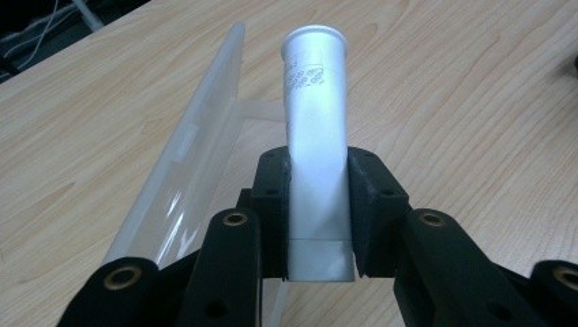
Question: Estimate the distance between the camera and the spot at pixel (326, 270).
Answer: 8.6 cm

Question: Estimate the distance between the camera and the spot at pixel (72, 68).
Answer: 31.5 cm

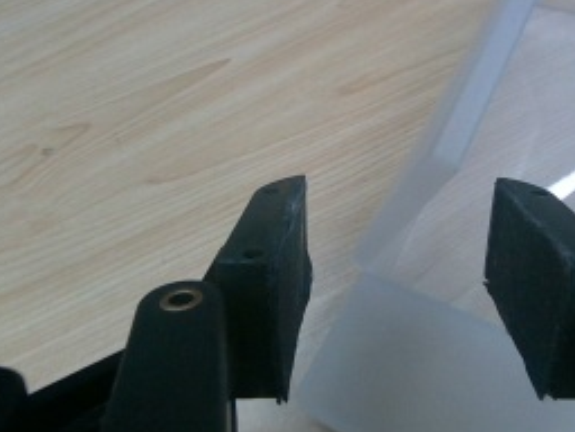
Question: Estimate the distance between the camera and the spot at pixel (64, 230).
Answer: 21.2 cm

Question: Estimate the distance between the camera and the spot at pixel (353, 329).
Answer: 16.2 cm

